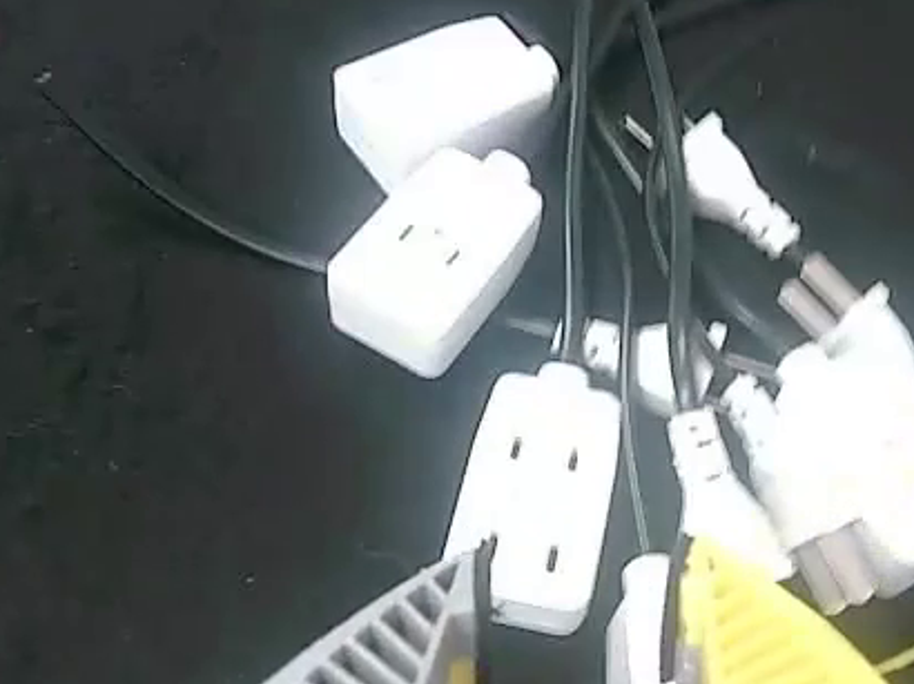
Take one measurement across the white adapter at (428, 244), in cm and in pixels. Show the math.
True size ≈ 3.3 cm
Edge pixels: (379, 207), (500, 299)
Size in the image = sqrt((500 - 379)^2 + (299 - 207)^2) = 152 px
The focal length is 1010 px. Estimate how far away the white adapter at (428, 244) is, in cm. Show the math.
Depth = focal length * true size / size in the image = 1010 * 3.3 / 152 = 21.9 cm
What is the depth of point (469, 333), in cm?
22.7
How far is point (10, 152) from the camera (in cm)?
24.6
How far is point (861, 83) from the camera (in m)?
0.300
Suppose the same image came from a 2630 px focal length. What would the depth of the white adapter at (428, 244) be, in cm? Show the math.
Depth = focal length * true size / size in the image = 2630 * 3.3 / 152 = 57.1 cm
